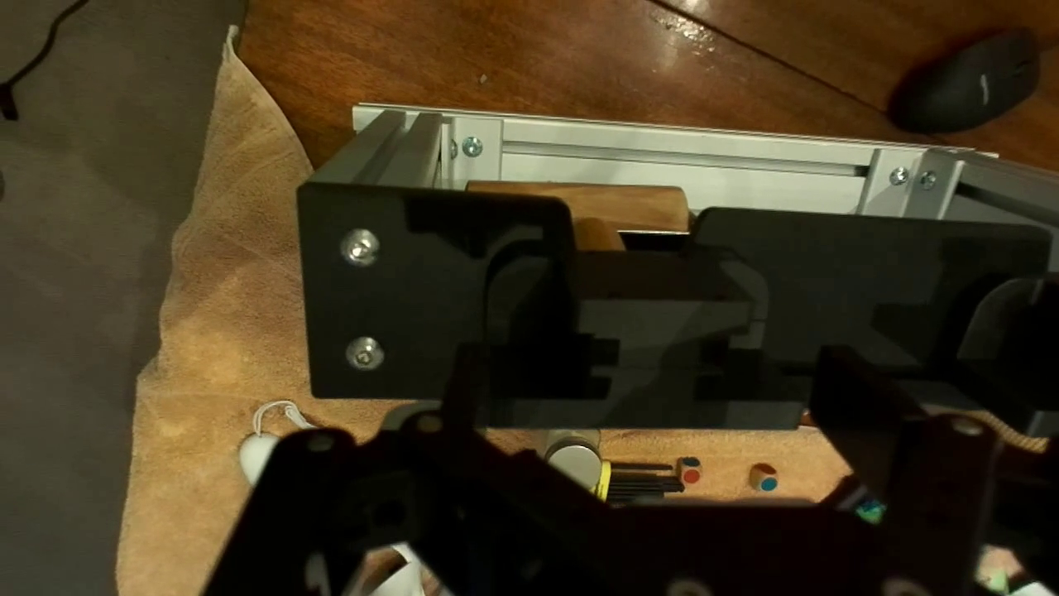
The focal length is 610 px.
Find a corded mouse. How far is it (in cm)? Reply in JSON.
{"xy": [954, 93], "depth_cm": 44.5}
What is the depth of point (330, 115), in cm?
43.8
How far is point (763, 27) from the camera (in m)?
0.44
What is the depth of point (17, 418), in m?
1.37
